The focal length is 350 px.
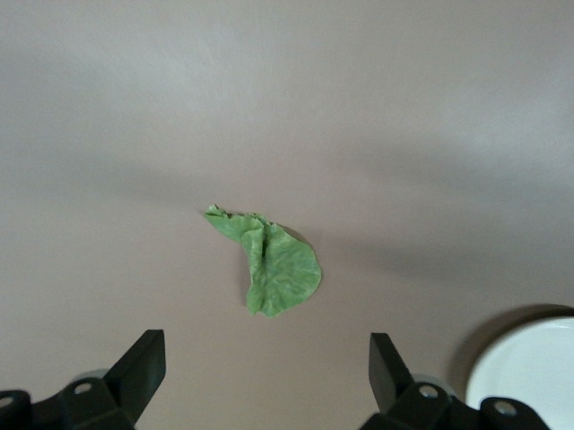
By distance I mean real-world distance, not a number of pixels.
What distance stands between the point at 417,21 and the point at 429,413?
0.33 meters

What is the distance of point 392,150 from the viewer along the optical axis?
1.149 ft

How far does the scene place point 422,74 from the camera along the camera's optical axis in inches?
12.94

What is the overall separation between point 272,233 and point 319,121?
12.7cm

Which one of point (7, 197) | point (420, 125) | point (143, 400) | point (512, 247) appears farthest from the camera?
point (7, 197)

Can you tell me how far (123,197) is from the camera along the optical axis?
15.13 inches

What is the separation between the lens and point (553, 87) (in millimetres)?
324

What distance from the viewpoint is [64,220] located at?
39.7 cm

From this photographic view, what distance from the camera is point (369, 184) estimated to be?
362 millimetres

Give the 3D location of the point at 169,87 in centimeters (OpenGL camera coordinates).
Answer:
(-12.2, 13.3, -34.8)

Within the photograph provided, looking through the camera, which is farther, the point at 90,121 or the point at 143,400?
the point at 90,121

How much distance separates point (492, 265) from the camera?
14.82 inches

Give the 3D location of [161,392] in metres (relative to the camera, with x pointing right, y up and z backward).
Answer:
(-0.169, -0.231, -0.457)

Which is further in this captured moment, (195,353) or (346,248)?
(195,353)

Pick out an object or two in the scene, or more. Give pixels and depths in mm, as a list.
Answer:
- lettuce (276, 264): 387 mm

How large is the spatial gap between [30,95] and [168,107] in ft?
0.48

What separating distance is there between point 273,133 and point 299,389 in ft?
1.04

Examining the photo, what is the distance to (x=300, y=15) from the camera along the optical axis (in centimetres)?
32.2
